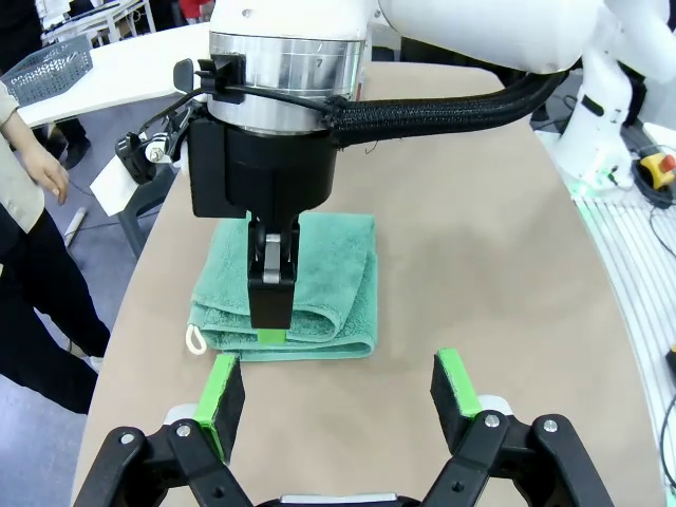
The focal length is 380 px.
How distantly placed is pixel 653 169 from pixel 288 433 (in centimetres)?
98.3

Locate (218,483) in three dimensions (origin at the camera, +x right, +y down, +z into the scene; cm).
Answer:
(-2.7, 5.1, 7.4)

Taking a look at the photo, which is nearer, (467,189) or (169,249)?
(169,249)

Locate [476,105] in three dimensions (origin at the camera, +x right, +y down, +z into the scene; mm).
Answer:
(69, -76, 169)

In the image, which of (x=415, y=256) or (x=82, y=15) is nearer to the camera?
(x=415, y=256)

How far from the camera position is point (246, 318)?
14.50 inches

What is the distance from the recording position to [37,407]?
1152mm

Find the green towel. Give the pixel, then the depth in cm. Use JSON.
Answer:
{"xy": [318, 275], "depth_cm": 39.8}

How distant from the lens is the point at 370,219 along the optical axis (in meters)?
0.439

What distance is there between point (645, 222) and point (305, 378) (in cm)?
81.0

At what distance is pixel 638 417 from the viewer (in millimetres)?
290

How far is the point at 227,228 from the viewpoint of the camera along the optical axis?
448 millimetres

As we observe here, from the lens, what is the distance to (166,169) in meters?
1.346

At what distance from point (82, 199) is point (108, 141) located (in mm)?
613

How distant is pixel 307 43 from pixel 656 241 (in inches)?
33.35

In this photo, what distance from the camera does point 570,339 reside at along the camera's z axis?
1.169ft

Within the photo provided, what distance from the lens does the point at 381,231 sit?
459 mm

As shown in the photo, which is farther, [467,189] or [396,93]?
[396,93]
